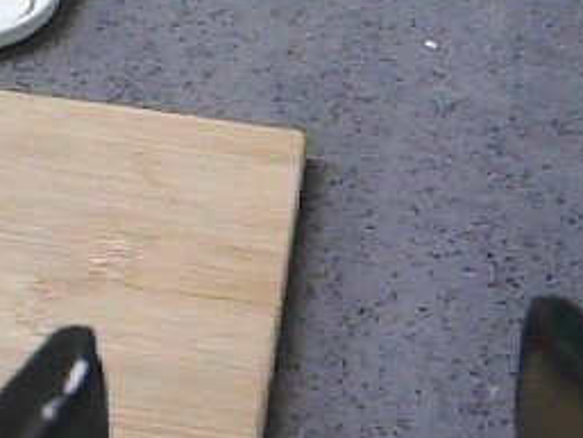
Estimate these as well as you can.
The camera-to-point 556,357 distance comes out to 10 cm.
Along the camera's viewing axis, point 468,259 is 38 cm out.
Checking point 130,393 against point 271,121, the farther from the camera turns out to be point 271,121.
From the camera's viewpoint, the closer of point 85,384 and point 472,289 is point 85,384.
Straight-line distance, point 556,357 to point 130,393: 22 cm.
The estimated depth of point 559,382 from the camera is 10 cm.
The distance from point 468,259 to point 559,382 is 28 cm.
